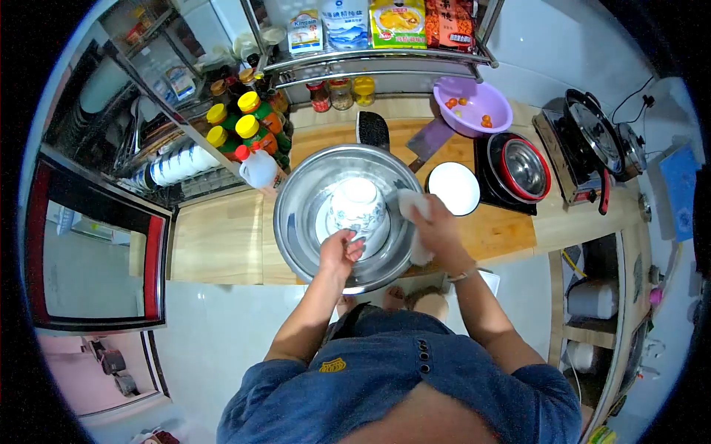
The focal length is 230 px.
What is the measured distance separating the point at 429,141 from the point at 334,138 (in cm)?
28.1

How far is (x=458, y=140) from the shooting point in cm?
63.2

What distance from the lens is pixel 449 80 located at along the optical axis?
24.69 inches

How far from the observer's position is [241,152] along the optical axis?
0.415m

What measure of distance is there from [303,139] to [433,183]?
41.6 cm

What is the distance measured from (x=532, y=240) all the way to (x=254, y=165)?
78.8 cm

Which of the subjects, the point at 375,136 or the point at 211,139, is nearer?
the point at 211,139

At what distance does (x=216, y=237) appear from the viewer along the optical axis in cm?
56.1

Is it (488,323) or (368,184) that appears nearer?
(488,323)

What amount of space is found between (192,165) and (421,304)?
112.0 cm

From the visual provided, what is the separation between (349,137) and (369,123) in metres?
0.083

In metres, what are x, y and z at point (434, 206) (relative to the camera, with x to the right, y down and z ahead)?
(0.110, -0.026, 0.354)

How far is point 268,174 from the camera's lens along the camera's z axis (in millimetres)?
504

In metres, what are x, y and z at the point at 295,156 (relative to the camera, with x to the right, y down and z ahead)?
(-0.207, -0.196, 0.633)

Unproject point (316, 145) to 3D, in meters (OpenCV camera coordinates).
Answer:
(-0.146, -0.229, 0.633)

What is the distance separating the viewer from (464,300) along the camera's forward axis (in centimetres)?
32.9

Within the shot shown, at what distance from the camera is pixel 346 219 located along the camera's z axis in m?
0.488

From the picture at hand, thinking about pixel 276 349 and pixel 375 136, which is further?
pixel 375 136

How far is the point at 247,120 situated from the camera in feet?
1.397

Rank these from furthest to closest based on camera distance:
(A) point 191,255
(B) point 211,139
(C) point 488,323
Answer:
(A) point 191,255 → (B) point 211,139 → (C) point 488,323

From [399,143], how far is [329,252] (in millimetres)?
384

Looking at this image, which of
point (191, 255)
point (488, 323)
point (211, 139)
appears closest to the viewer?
point (488, 323)

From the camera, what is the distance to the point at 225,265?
22.14 inches
